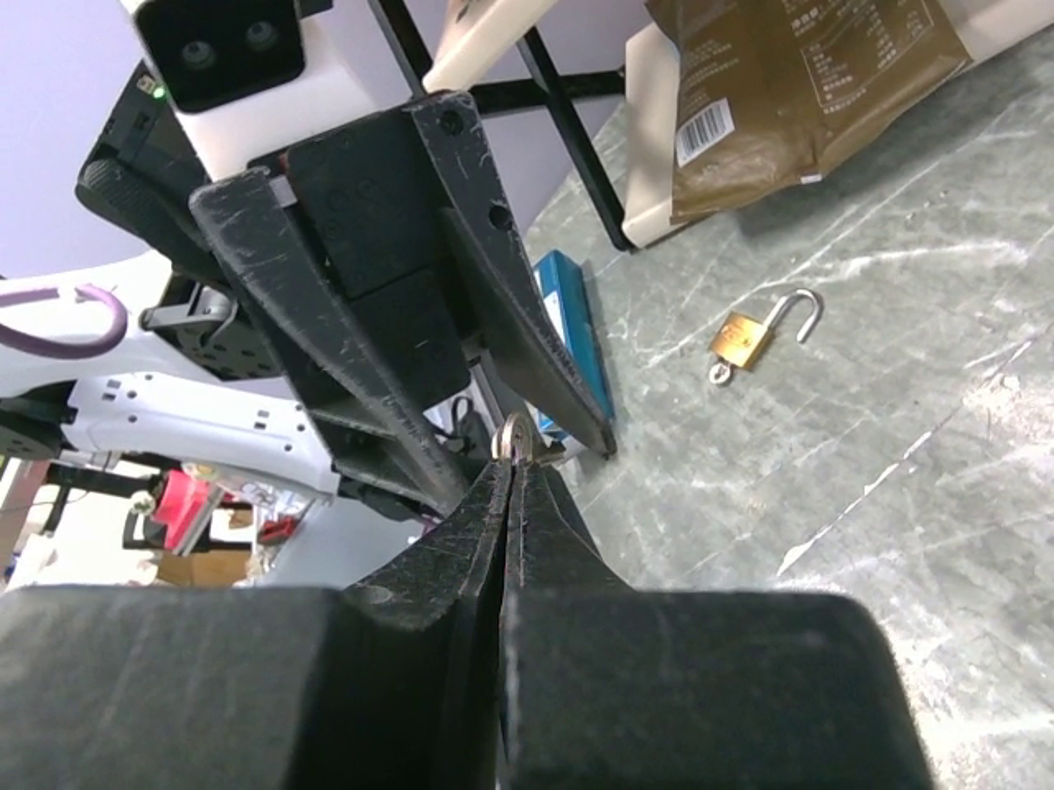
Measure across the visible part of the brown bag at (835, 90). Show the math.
Real size ≈ 18.4 cm
Opposite edges: (679, 109), (948, 78)
Apparent size = √((948 − 679)² + (109 − 78)²) = 271 px
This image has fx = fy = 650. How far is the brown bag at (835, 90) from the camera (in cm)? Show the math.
Distance = focal length × real size / apparent size = 650 × 18.4 / 271 = 44.1 cm
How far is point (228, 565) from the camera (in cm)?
233.8
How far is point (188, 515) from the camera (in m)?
1.353
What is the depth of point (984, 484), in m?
0.306
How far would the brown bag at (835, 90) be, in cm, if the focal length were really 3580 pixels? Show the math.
Distance = focal length × real size / apparent size = 3580 × 18.4 / 271 = 243.1 cm
